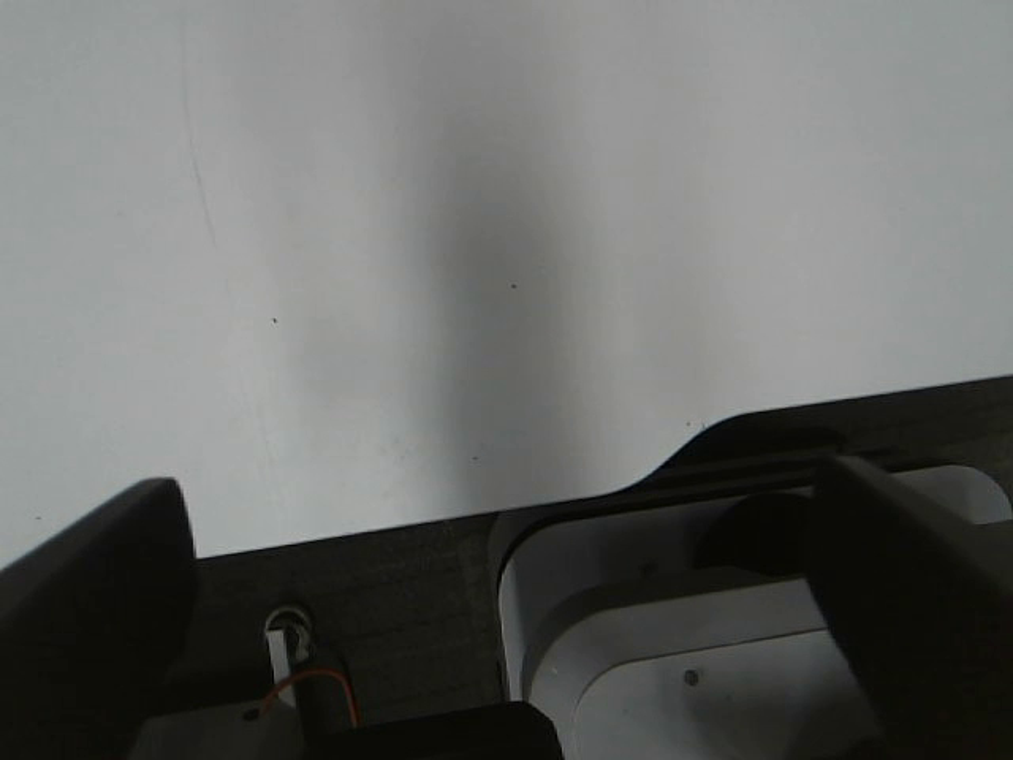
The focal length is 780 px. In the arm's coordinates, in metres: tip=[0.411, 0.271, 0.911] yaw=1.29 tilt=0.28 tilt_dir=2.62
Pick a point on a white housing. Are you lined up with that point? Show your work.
White housing: pixel (681, 665)
Spot straight below the gripper: (460, 382)
Offset right in the image ≈ 0.150 m
Offset up in the image ≈ -0.206 m
Image right, in the arm's axes = (cos(yaw), sin(yaw)) = (cos(1.29), sin(1.29)) = (0.277, 0.961)
Image up, in the arm's axes = (-sin(yaw), cos(yaw)) = (-0.961, 0.277)
Move = offset right × image right + offset up × image up = 0.150 × (0.277, 0.961) + (-0.206) × (-0.961, 0.277) = (0.240, 0.087) m
New position = tip + move = (0.411, 0.271) + (0.240, 0.087) = (0.651, 0.358) m
Length of the move = √(0.240² + 0.087²) = 0.255 m
Lined up (within 0.02 m)? 0.255 ≥ 0.02, so no
